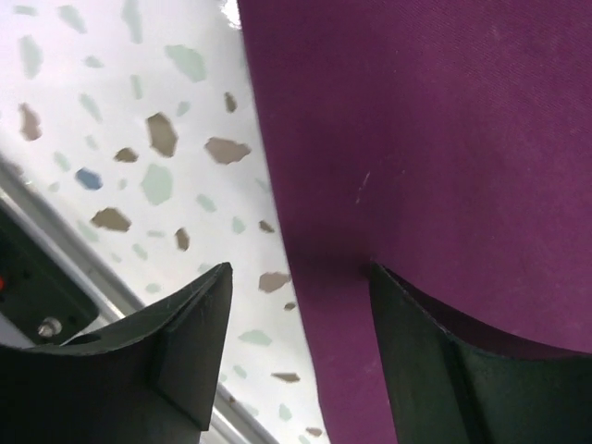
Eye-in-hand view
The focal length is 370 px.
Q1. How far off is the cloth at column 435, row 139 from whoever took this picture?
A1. It's roughly 144 mm from the lens.

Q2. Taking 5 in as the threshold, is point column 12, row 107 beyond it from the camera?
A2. Yes.

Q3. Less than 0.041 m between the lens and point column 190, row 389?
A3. No.

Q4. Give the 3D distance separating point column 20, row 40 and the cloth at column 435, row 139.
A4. My estimate is 198 mm.

